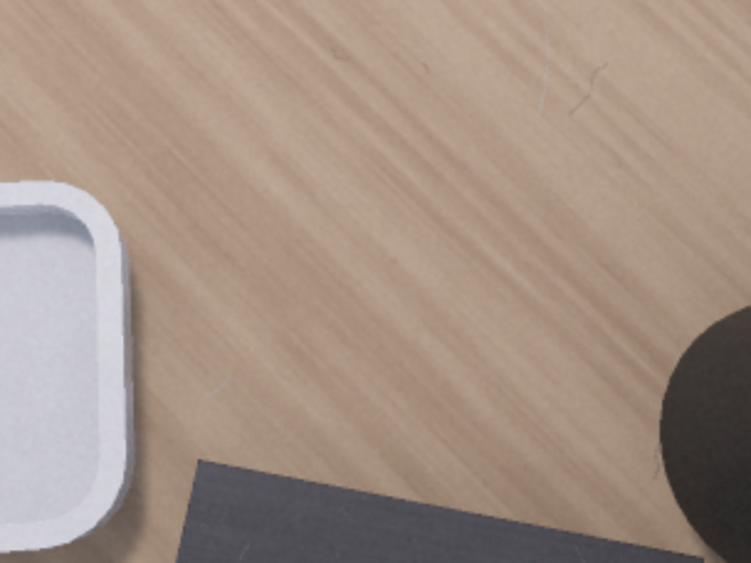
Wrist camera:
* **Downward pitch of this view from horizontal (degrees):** 78
